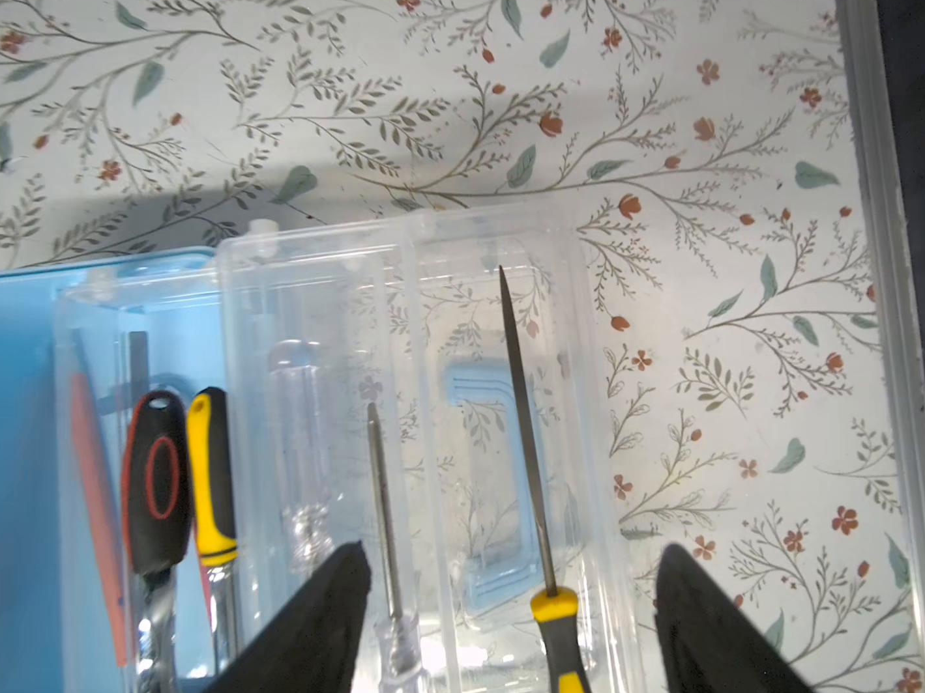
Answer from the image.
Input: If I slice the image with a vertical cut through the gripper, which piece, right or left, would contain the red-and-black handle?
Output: left
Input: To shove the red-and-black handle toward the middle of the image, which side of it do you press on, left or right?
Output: left
